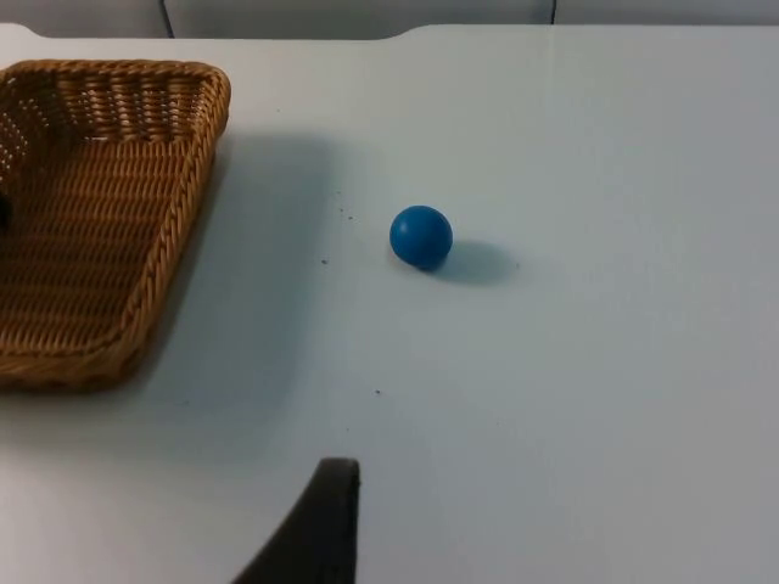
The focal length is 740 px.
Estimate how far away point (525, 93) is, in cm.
64.3
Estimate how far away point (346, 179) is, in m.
0.575
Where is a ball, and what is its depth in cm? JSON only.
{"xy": [421, 236], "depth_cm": 48.2}
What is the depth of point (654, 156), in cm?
58.0
